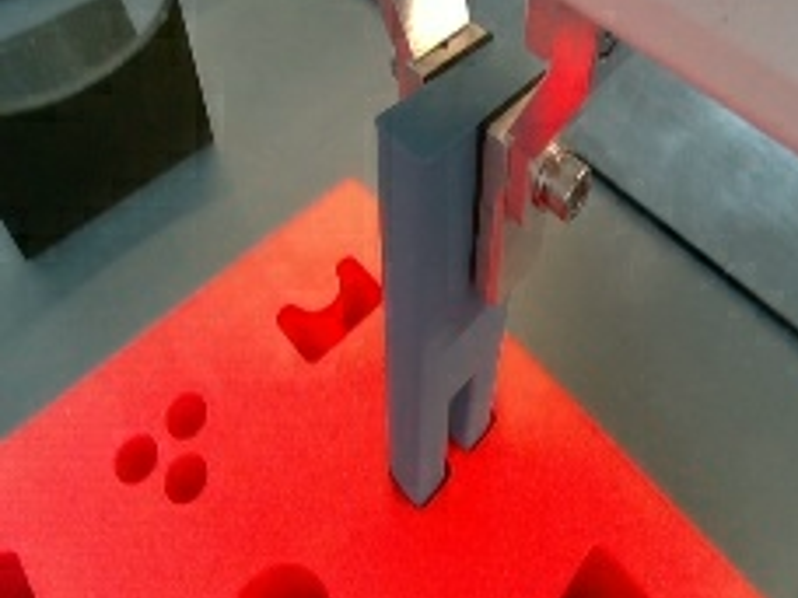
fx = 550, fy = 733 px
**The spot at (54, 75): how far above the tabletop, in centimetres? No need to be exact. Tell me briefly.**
The spot at (54, 75) is 2 cm above the tabletop.

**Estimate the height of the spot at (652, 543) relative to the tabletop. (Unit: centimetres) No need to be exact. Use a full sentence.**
Measured up from the tabletop, the spot at (652, 543) is at 5 cm.

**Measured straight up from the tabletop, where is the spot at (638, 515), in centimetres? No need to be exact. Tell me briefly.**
The spot at (638, 515) is 5 cm above the tabletop.

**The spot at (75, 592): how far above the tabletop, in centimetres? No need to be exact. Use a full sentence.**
Measured up from the tabletop, the spot at (75, 592) is at 5 cm.

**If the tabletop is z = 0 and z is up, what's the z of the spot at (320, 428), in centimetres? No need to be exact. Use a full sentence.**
Relative to the tabletop, the height of the spot at (320, 428) is 5 cm.

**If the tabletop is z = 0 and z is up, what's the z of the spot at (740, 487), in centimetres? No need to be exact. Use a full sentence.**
Measured up from the tabletop, the spot at (740, 487) is at 0 cm.

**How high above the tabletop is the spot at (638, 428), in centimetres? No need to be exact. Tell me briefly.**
The spot at (638, 428) is 0 cm above the tabletop.

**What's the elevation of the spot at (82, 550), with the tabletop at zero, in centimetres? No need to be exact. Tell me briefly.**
The spot at (82, 550) is 5 cm above the tabletop.

